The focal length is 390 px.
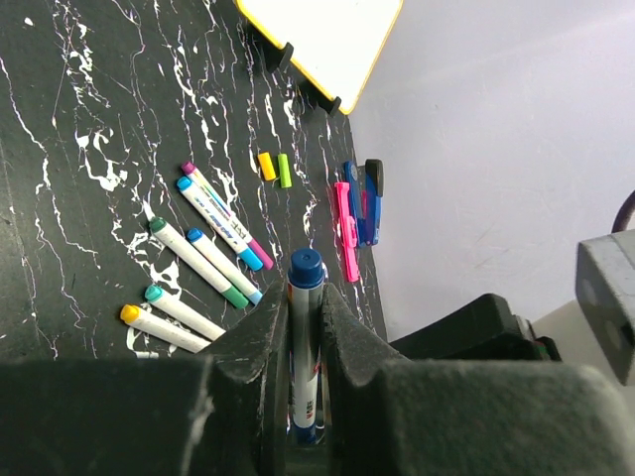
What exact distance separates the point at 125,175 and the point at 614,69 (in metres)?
0.702

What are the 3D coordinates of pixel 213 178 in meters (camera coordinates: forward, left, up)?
(0.365, 0.091, 0.058)

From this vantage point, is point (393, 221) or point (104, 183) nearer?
point (104, 183)

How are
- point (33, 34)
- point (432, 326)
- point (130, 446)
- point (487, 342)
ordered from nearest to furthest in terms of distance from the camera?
point (130, 446) → point (487, 342) → point (432, 326) → point (33, 34)

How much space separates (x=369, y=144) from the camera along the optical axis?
75.5 centimetres

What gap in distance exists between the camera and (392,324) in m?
0.770

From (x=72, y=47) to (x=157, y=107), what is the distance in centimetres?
7.1

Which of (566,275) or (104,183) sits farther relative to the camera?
(566,275)

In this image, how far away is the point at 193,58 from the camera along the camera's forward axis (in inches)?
14.34

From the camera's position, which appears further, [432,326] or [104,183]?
[104,183]

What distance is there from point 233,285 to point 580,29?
2.160ft

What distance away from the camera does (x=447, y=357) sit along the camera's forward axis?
0.588ft

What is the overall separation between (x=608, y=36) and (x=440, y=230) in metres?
0.385

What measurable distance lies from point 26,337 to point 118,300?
59mm

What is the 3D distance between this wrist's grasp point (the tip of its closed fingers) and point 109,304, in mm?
169

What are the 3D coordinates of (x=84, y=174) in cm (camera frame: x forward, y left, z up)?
(25.2, 14.8, 4.4)

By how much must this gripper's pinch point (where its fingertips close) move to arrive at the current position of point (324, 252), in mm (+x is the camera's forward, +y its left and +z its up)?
(410, -23, 2)

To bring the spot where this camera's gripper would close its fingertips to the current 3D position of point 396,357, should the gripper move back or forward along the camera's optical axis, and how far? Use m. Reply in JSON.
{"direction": "back", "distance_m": 0.072}

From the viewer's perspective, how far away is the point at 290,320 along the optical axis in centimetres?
10.0

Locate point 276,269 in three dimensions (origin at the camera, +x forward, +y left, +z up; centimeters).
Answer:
(44.0, 3.8, -3.2)

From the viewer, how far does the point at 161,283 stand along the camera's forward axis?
29.5 cm

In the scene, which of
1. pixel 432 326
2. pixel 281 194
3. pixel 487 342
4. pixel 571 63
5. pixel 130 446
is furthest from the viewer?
pixel 571 63

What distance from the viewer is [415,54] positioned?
2.315 ft

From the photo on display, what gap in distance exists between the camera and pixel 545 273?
651mm

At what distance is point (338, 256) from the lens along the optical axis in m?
0.600

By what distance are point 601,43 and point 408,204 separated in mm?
380

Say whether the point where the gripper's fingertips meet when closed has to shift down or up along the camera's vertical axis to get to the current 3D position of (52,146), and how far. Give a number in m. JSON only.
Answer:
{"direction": "up", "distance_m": 0.077}
